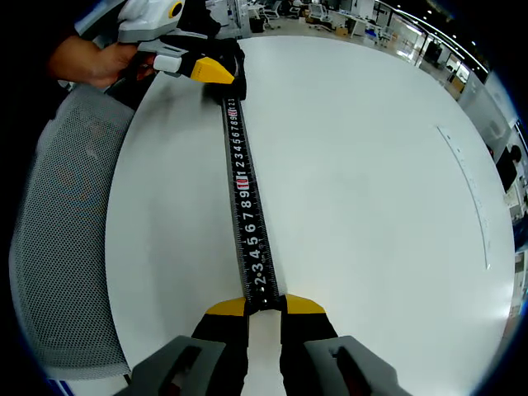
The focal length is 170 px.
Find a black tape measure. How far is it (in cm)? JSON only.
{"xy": [256, 261], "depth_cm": 11.4}
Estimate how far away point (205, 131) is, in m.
0.18
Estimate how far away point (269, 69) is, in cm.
21.4
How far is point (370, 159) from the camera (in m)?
0.16
